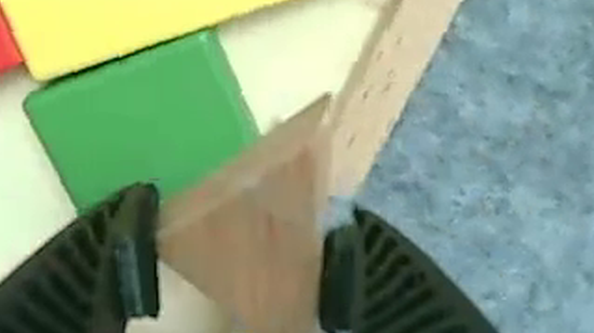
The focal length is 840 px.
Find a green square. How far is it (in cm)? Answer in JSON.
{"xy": [157, 116], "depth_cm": 14.4}
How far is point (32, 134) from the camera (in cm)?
15.6
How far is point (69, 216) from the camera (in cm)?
16.0
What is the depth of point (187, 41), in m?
0.14
